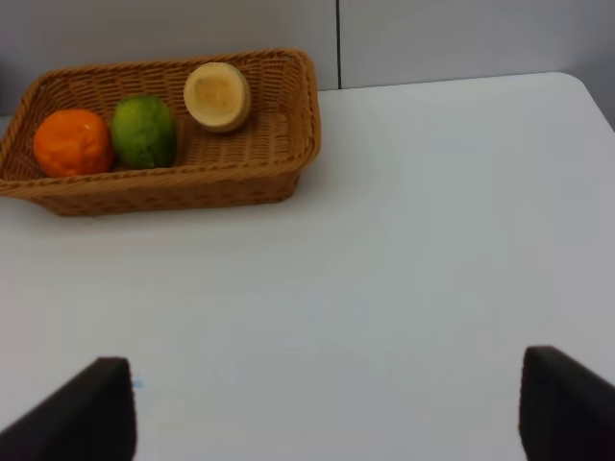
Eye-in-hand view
**Question:** the depth at the orange-tan basket located at <241, 177>?
**Answer:** about 48.4 centimeters

**Question:** Distance of the orange fruit located at <72, 143> from camera < 30 centimeters? Return a boolean.
**Answer:** false

**Question:** what is distance between the pale round fruit located at <218, 94> and the orange fruit located at <72, 143>
**Answer:** about 14.3 centimeters

**Question:** Check which of point <459, 394> and point <374, 47> is farther from the camera.
**Answer:** point <374, 47>

**Question:** please estimate depth for the pale round fruit located at <218, 94>
**Answer:** about 57.0 centimeters

